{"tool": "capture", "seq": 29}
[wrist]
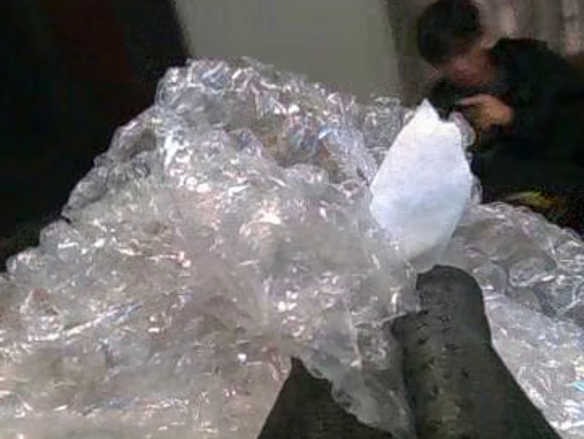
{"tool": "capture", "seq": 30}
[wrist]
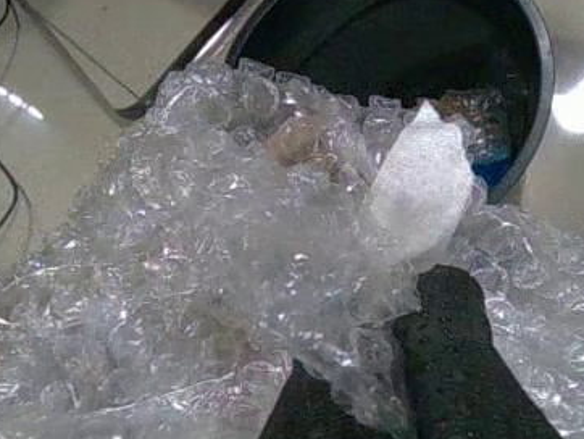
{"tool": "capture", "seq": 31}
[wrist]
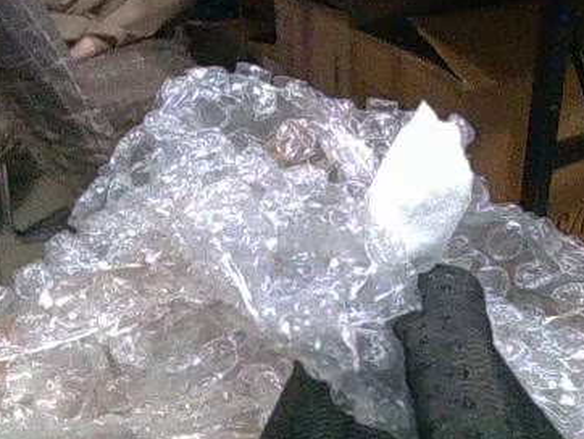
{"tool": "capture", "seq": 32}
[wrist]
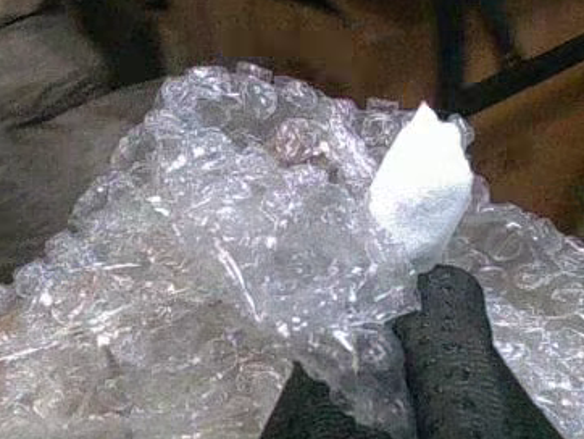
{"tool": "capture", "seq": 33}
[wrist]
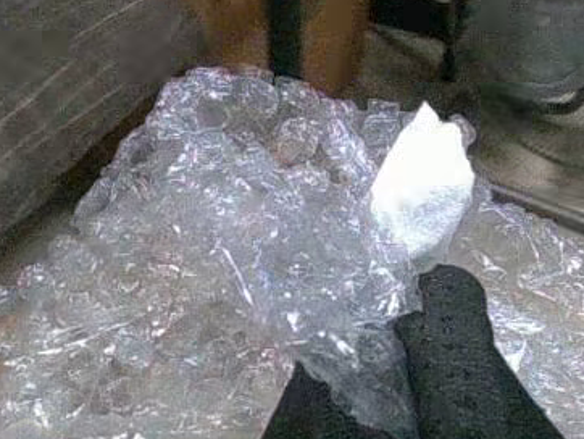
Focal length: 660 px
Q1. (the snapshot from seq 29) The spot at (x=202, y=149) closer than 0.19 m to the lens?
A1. Yes.

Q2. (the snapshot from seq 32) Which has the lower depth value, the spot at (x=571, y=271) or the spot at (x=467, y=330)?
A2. spot at (x=467, y=330)

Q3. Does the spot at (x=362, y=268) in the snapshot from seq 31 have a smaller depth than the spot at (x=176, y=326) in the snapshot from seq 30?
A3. Yes.

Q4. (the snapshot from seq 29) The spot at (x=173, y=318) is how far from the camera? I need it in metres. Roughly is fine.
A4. 0.11

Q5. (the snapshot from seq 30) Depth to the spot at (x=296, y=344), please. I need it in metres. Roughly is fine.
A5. 0.07

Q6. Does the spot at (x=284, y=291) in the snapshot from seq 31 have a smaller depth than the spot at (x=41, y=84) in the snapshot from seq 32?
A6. Yes.

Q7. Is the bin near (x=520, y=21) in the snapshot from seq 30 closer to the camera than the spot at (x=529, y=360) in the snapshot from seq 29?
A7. No.

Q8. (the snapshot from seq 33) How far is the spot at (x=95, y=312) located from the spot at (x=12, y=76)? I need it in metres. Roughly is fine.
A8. 0.46

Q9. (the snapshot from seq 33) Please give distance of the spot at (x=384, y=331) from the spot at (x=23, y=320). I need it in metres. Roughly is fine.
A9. 0.07

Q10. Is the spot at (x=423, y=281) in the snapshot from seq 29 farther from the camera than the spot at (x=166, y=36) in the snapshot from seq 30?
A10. No.

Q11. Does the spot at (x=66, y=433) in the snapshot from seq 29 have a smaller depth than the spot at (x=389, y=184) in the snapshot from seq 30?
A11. No.

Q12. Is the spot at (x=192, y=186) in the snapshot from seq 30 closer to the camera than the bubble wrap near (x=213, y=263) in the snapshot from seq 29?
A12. No.

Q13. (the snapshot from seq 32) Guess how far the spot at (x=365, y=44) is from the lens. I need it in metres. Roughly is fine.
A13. 0.84

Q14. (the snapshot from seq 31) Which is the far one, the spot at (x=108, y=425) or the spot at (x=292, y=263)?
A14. spot at (x=108, y=425)

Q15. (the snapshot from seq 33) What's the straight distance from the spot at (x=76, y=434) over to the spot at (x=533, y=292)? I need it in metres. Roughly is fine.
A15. 0.08

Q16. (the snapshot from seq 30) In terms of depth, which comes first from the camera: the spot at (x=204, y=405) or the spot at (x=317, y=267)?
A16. spot at (x=317, y=267)

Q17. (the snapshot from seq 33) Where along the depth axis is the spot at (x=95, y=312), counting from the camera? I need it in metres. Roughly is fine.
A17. 0.11

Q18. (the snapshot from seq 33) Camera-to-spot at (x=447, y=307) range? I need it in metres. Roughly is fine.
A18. 0.07

